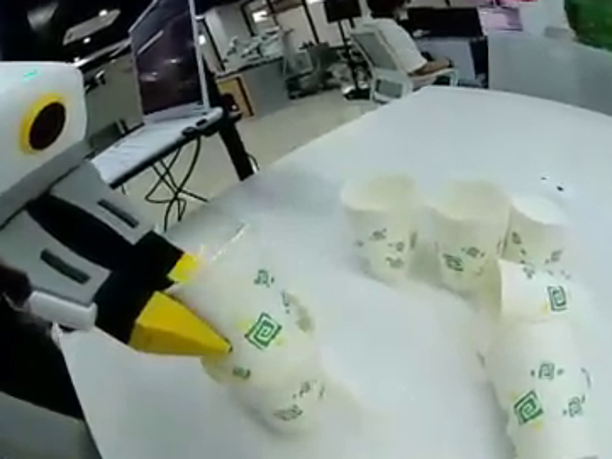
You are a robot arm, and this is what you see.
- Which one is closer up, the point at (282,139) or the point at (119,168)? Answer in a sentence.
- From the camera's viewpoint, the closer of the point at (282,139) and the point at (119,168) is the point at (119,168).
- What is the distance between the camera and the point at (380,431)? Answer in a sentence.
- The depth at the point at (380,431) is 21.1 centimetres.
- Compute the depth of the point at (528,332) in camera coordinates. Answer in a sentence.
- The distance between the camera and the point at (528,332) comes out to 17.9 centimetres.
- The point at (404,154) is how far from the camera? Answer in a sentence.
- In this image, the depth of the point at (404,154) is roughly 60.2 centimetres.
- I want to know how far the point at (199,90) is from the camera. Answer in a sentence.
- The distance between the lens and the point at (199,90) is 48.9 centimetres.
